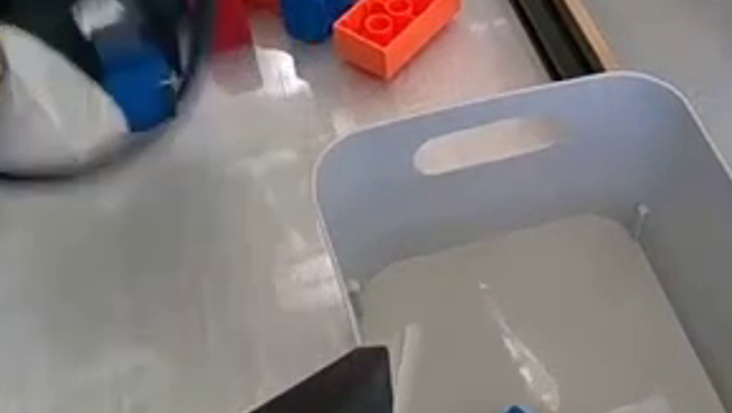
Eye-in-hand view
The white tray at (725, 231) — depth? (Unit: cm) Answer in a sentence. Its depth is about 26.9 cm.
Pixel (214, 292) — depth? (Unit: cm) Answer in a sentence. Its depth is about 35.2 cm.
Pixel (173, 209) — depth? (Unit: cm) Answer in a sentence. Its depth is about 37.9 cm.
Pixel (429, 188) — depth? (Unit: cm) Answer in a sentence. Its depth is about 31.4 cm.
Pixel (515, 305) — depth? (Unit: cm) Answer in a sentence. Its depth is about 32.9 cm.
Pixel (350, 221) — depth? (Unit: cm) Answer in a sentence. Its depth is about 31.2 cm.
